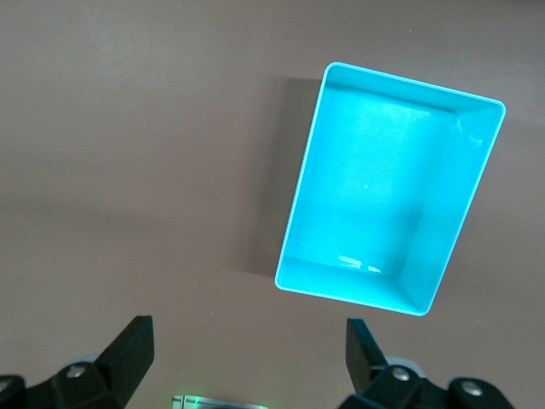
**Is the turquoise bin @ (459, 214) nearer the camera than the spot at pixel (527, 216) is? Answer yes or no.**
Yes

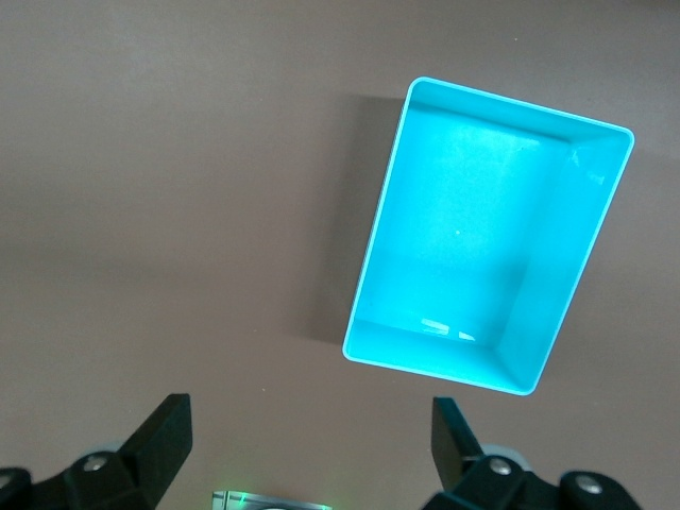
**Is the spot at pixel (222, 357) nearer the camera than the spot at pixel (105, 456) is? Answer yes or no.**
No

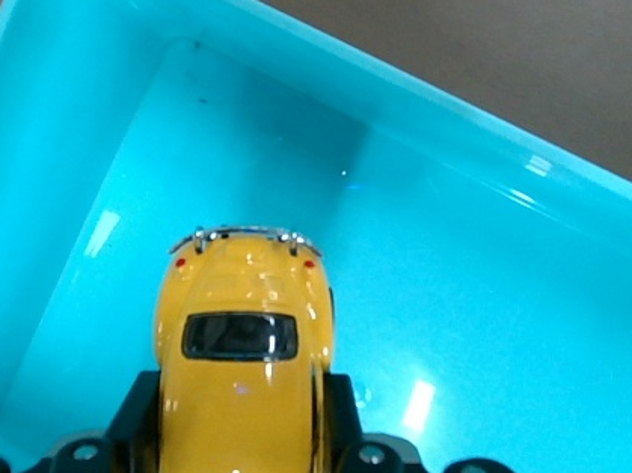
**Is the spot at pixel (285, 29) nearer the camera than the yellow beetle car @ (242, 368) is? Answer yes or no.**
No

